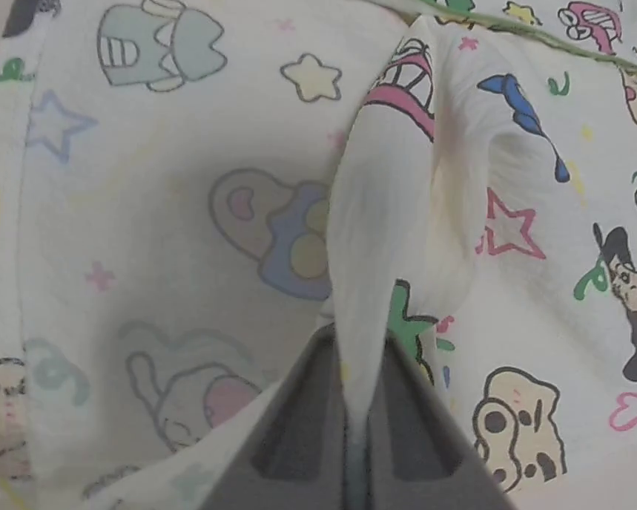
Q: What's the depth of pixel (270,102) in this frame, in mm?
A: Roughly 121 mm from the viewpoint.
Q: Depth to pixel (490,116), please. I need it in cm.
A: 10.9 cm, roughly.
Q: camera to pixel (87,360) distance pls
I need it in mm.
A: Roughly 99 mm.
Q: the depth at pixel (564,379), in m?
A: Estimated at 0.124 m.
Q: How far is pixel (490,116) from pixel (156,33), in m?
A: Best guess: 0.119 m.
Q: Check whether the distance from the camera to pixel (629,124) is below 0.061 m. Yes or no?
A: no
